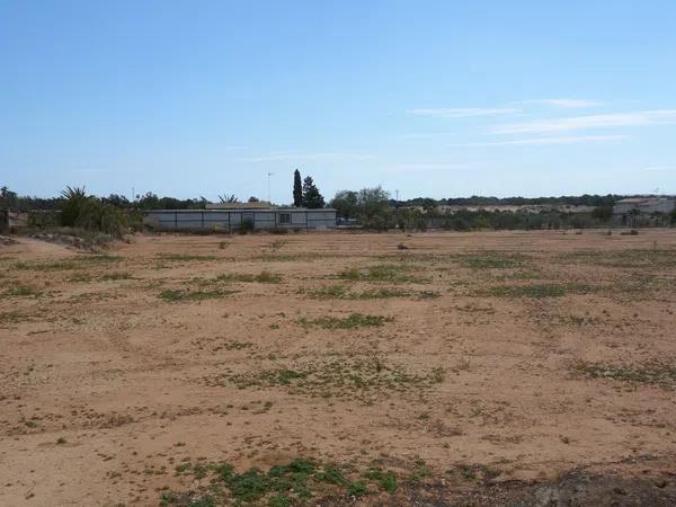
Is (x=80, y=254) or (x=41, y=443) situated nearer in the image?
(x=41, y=443)

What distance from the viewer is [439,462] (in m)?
6.65

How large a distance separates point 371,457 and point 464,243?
141ft

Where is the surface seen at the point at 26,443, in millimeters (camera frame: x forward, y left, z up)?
(7191, 3147, -1918)

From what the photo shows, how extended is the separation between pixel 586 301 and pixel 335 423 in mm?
11710

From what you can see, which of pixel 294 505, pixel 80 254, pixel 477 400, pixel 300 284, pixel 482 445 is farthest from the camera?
pixel 80 254

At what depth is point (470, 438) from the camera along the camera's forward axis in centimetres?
734

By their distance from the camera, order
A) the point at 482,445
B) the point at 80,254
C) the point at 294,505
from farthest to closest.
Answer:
1. the point at 80,254
2. the point at 482,445
3. the point at 294,505

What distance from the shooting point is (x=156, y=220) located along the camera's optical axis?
73.5 m

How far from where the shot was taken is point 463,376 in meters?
10.1

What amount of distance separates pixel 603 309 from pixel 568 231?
197ft

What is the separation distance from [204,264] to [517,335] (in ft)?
61.8

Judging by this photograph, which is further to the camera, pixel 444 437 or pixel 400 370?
pixel 400 370

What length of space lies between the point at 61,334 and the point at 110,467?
7172 millimetres

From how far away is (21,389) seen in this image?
9266 mm

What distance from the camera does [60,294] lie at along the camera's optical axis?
60.6ft

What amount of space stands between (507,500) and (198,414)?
385cm

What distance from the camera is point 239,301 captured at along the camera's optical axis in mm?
17609

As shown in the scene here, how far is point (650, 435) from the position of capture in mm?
7438

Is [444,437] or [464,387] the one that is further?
[464,387]

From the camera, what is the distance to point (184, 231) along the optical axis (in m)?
71.8

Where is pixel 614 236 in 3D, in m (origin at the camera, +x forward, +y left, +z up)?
(59.78, -23.23, 1.47)

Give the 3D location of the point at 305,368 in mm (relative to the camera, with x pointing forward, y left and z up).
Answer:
(10461, 472, -1697)
